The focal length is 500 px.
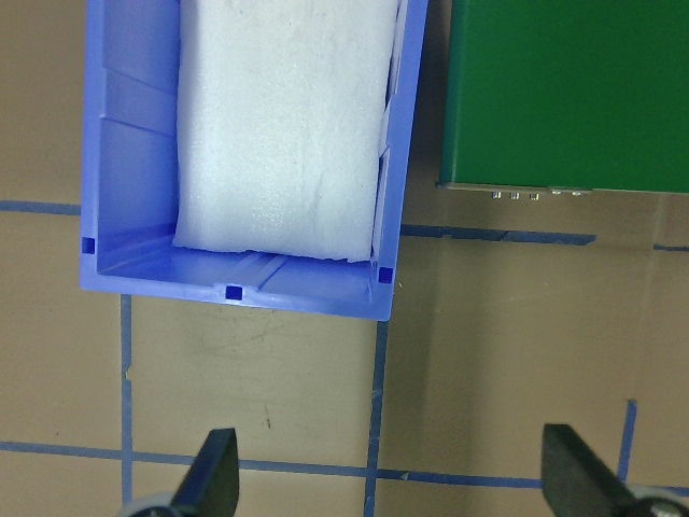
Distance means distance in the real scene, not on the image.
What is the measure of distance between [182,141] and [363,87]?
0.500ft

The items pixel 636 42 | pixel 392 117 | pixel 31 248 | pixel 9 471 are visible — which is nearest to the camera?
pixel 392 117

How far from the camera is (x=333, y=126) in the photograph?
402mm

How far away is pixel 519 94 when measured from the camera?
0.360 meters

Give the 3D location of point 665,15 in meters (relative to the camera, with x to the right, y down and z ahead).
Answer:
(0.225, -0.173, 0.350)

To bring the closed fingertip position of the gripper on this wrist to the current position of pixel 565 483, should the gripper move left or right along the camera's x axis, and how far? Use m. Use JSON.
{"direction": "right", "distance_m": 0.044}

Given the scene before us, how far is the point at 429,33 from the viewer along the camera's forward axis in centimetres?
42.2

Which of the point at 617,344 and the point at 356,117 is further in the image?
the point at 617,344

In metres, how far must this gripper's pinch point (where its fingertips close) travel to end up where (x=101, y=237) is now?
0.245

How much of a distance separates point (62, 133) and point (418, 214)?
1.062 ft

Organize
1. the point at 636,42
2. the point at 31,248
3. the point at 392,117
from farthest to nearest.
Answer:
the point at 31,248
the point at 636,42
the point at 392,117

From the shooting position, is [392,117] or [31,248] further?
[31,248]

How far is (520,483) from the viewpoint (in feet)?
1.586

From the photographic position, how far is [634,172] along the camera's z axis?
0.365 meters

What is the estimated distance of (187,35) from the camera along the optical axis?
394 mm

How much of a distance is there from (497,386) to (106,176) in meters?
0.373

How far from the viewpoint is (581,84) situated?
1.174 feet

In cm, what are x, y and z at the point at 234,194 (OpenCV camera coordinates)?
(-9.3, -5.5, 41.2)

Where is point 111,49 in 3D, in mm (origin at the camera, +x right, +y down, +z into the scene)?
(-147, -131, 309)

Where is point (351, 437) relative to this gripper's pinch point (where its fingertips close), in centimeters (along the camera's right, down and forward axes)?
(-0.9, 11.3, 31.9)

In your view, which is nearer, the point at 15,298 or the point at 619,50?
the point at 619,50

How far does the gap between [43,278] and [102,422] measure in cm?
14.9

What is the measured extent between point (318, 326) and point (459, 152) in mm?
203

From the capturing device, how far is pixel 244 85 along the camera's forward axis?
0.399 metres

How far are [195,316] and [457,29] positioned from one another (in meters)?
0.327

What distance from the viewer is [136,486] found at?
49.2 cm

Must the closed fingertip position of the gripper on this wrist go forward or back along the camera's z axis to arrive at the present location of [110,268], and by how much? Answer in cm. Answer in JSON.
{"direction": "forward", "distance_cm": 17.0}
